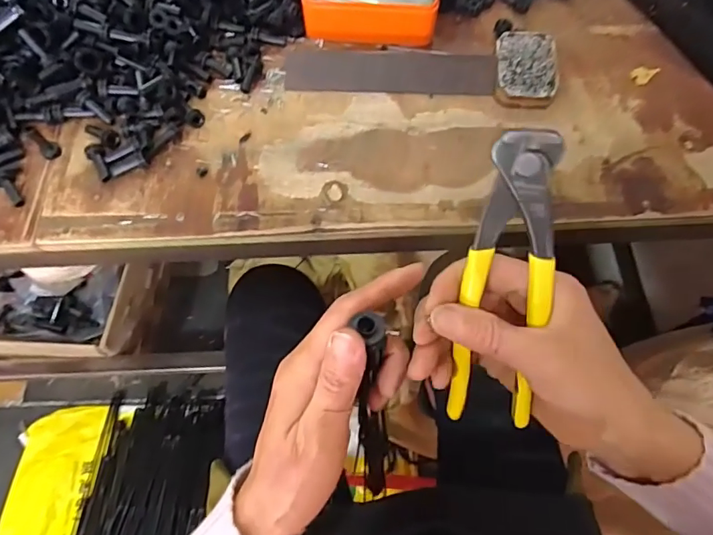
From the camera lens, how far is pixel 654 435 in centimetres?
23.9

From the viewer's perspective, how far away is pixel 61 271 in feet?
3.278

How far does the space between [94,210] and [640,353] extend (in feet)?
2.482

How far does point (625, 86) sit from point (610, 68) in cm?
2.8

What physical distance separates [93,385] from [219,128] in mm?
896

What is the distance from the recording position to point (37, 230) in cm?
44.6

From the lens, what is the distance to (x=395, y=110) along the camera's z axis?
0.497 m

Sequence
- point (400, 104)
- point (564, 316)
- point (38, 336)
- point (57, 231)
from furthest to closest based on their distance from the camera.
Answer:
point (38, 336)
point (400, 104)
point (57, 231)
point (564, 316)

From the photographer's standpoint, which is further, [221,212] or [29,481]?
[29,481]

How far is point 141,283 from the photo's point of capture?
1.019 metres

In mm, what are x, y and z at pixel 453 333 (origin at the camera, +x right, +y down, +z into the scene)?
(49, 33, 244)

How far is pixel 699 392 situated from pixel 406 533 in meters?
0.459

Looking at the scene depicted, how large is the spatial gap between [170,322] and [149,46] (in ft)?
2.478

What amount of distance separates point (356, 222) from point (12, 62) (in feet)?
1.254

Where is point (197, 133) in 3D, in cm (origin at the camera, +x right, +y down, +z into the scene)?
(-16.1, -13.6, 48.9)

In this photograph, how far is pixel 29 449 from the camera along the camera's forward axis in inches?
40.78

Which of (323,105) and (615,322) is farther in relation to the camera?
(615,322)

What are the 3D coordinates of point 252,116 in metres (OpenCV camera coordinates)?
(-0.107, -0.156, 0.498)

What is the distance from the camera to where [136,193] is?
0.462 metres

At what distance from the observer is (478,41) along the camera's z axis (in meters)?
0.537

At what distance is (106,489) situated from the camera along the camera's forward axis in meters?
1.015

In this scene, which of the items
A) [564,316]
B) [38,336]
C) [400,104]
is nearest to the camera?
[564,316]

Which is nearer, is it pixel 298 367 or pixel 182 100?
pixel 298 367
